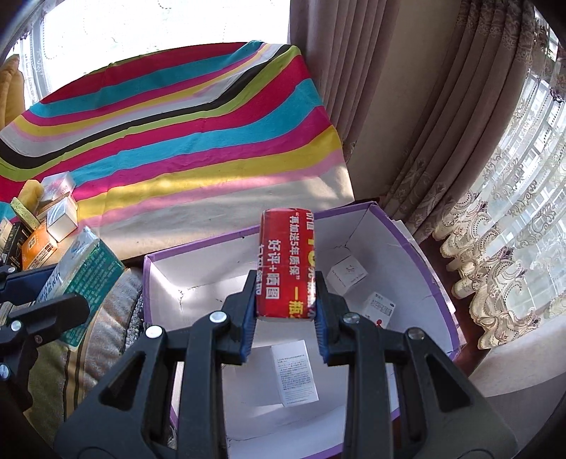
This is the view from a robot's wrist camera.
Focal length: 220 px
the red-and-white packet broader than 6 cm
no
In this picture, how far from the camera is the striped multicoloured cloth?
32.0 cm
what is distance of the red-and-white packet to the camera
9.3 cm
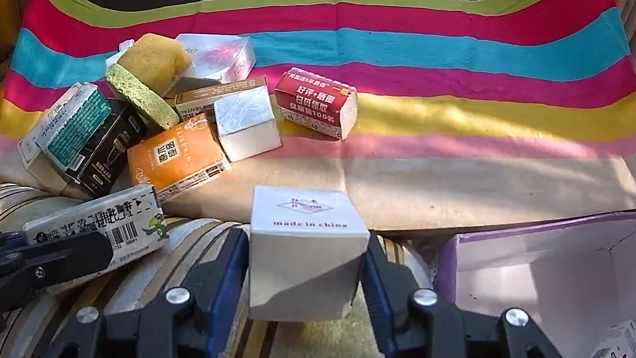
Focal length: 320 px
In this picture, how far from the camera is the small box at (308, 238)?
9.7 cm
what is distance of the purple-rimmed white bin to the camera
25.7 cm
